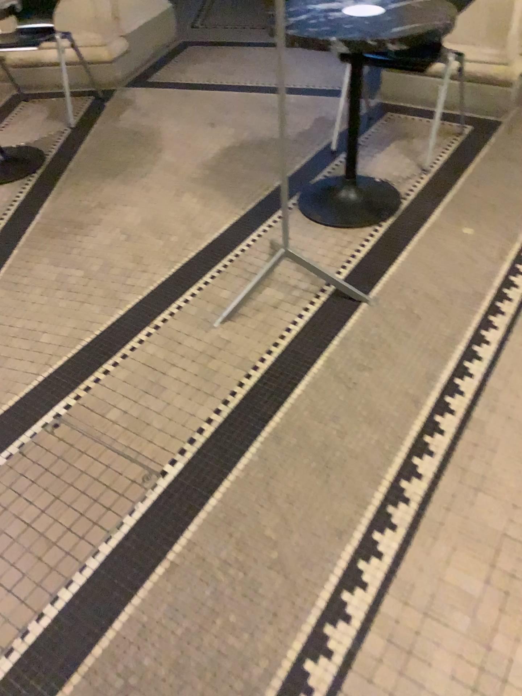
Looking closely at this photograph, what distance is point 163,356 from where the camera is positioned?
182 cm

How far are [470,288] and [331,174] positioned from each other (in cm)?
98

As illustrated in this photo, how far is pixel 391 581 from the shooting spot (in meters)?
1.24

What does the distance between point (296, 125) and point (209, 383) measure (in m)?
1.94

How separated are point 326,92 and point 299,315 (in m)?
2.10

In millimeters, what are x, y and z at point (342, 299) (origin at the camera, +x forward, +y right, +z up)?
(1969, 283, 142)

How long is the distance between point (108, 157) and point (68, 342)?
144 centimetres

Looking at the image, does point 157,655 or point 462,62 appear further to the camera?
point 462,62

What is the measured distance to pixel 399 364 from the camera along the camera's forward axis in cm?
173

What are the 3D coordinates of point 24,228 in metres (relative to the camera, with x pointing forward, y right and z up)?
(2.47, -1.01, 0.48)

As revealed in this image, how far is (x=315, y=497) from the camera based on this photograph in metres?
1.41

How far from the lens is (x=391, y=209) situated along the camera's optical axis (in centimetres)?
239

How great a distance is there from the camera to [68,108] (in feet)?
11.7

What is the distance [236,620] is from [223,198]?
183cm

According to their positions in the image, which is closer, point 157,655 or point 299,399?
point 157,655

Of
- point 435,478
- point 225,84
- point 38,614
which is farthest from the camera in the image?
point 225,84

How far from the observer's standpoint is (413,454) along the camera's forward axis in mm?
1490

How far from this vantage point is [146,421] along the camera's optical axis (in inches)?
64.0

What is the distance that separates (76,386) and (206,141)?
1.78 m

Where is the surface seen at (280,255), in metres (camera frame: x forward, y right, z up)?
(2.15, 0.08, 0.32)

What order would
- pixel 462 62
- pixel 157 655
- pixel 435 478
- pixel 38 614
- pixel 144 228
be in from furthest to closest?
pixel 462 62
pixel 144 228
pixel 435 478
pixel 38 614
pixel 157 655

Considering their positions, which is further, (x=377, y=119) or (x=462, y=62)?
(x=377, y=119)

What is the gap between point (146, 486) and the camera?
1.46m
